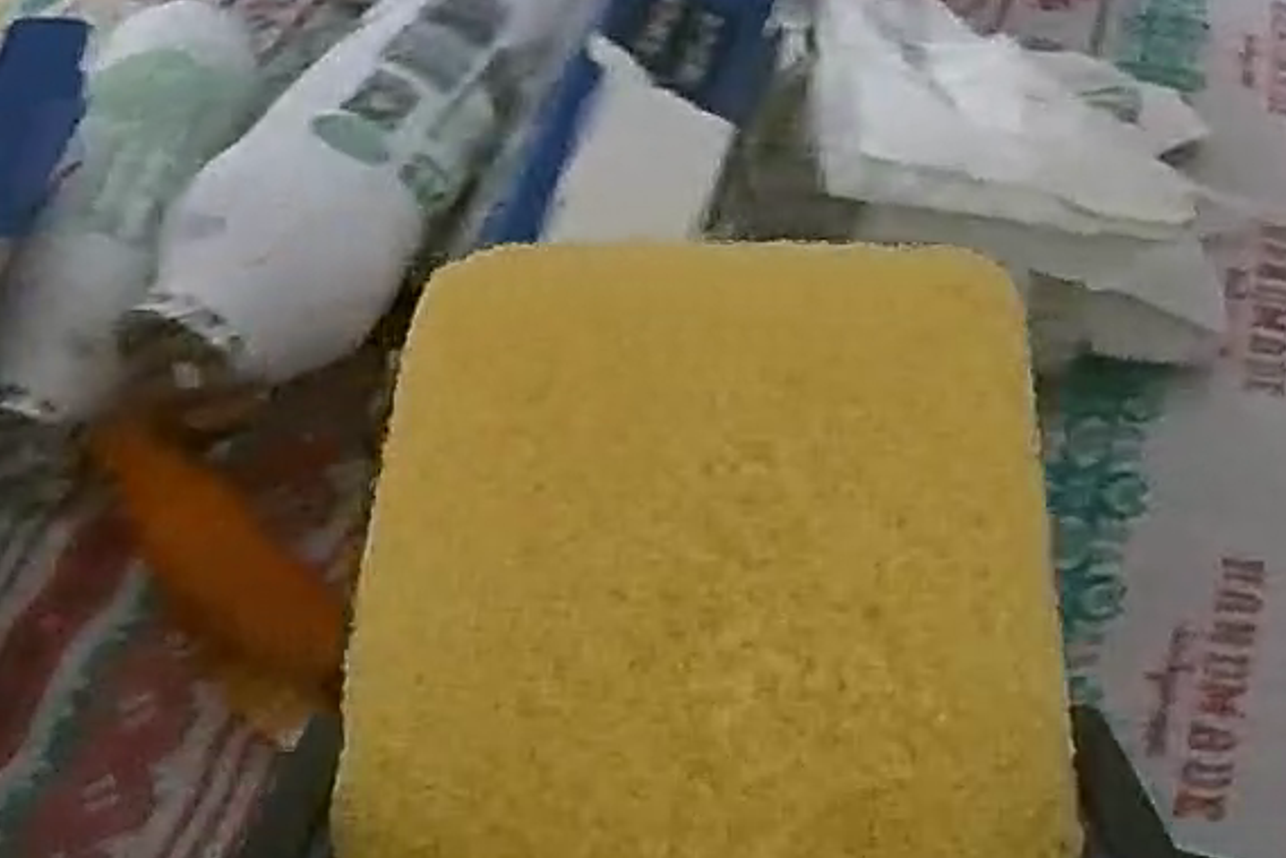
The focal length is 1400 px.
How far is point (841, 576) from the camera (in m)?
0.109
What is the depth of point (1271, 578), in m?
0.179
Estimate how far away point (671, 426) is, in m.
0.117
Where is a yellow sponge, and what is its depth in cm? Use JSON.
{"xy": [705, 721], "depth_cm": 10.3}
